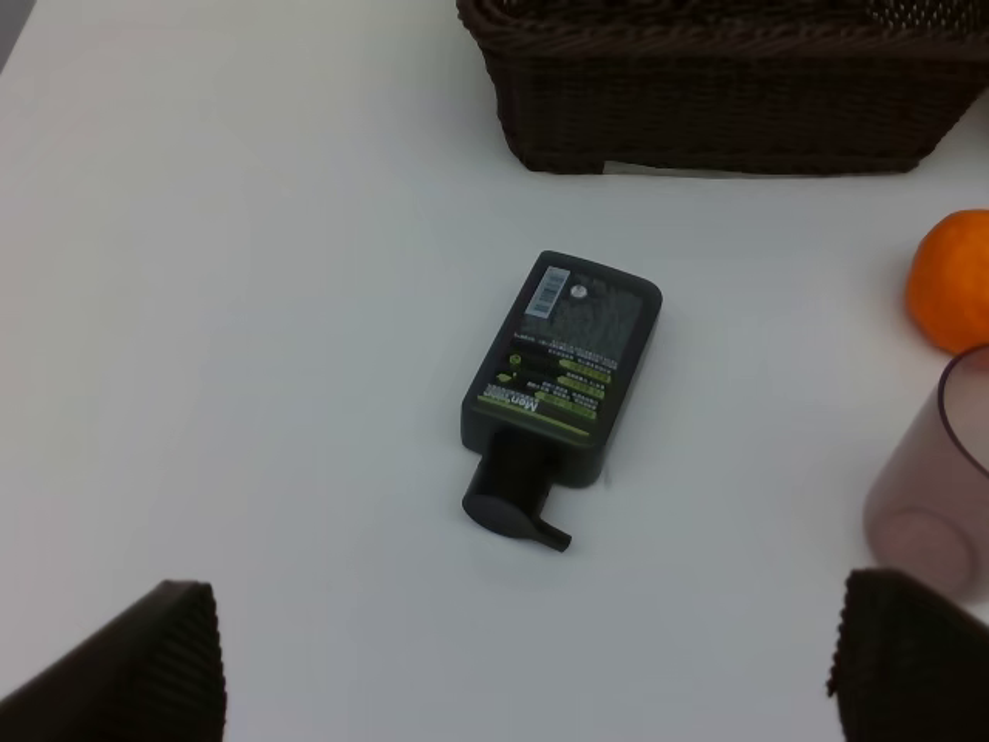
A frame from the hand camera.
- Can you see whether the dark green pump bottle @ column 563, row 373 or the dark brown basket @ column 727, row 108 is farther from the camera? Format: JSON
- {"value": "dark brown basket"}
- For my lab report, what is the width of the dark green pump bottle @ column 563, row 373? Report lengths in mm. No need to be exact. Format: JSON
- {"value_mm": 64}
